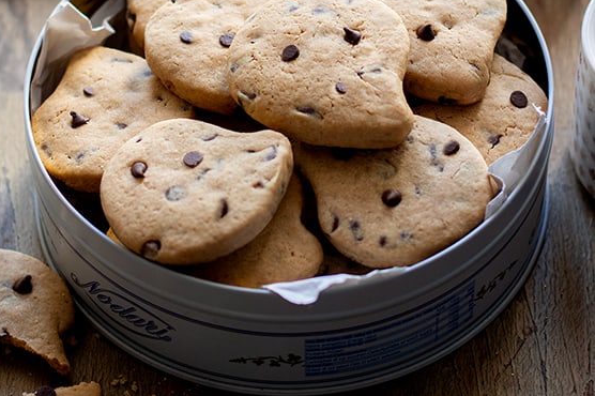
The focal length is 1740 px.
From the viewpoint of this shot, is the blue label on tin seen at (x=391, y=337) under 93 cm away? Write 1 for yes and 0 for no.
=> 1
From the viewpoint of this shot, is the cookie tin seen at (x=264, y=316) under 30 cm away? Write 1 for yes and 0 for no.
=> 0
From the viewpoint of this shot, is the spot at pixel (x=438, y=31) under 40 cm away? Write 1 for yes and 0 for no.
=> 0
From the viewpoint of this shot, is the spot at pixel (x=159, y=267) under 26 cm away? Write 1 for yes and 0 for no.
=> 0
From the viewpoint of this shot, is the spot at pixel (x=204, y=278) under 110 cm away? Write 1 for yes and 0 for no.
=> 1
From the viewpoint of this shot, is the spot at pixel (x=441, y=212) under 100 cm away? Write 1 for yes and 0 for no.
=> 1
